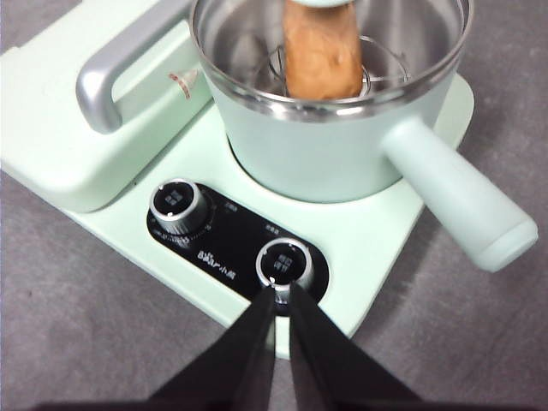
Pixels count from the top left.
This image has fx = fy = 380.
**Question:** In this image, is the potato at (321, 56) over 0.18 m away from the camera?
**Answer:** Yes.

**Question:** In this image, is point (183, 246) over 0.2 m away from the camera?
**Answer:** Yes.

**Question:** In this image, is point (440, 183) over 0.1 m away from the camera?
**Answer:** Yes.

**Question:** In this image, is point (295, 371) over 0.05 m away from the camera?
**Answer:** Yes.

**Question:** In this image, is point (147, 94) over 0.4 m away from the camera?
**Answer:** No.

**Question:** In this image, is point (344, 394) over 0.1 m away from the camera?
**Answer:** No.

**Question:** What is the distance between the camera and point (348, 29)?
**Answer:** About 0.227 m.

